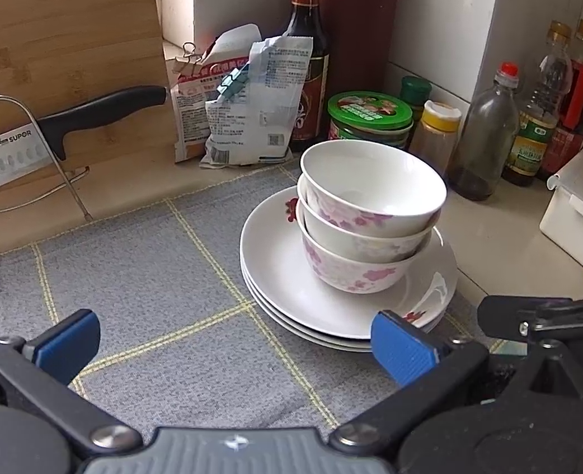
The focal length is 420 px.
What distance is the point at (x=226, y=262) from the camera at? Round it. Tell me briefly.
Approximately 14 inches.
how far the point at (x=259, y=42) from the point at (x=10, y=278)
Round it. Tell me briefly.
Approximately 14 inches.
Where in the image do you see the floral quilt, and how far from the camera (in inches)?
This image doesn't seem to have a floral quilt in it.
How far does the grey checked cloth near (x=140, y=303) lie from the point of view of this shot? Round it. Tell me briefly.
Somewhere near 13 inches.
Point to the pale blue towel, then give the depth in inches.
This photo doesn't show any pale blue towel.
